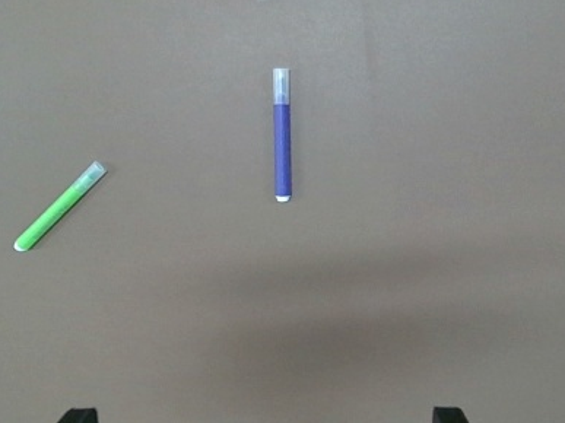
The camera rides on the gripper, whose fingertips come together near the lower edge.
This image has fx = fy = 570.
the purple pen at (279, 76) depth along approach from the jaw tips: 41 cm
